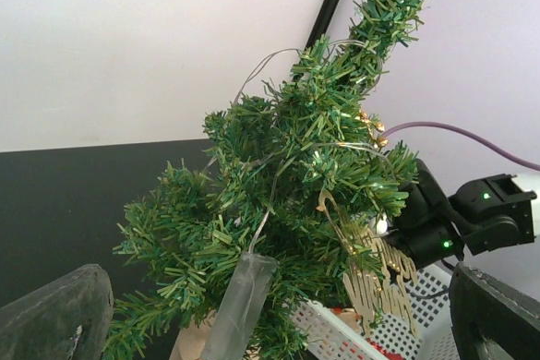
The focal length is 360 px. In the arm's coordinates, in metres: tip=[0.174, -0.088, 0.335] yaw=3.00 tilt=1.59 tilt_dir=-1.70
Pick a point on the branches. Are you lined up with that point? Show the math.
Branches: at (288, 186)
Spot straight below the gripper: below the picture
Error right in the picture ~ 0.020 m
Error up in the picture ~ 0.154 m
Picture right, in the arm's axes = (cos(yaw), sin(yaw)) = (cos(3.00), sin(3.00)) = (-0.990, 0.141)
Picture up, in the arm's axes = (-sin(yaw), cos(yaw)) = (-0.141, -0.990)
Move = error right * picture right + error up * picture up = 0.020 * (-0.990, 0.141) + 0.154 * (-0.141, -0.990) = (-0.042, -0.150) m
Goal = tip + move = (0.174, -0.088) + (-0.042, -0.150) = (0.132, -0.238) m
Length of the move = sqrt((-0.042)**2 + (-0.150)**2) = 0.156 m
Lined up (within 0.02 m)? 0.156 >= 0.02, so no
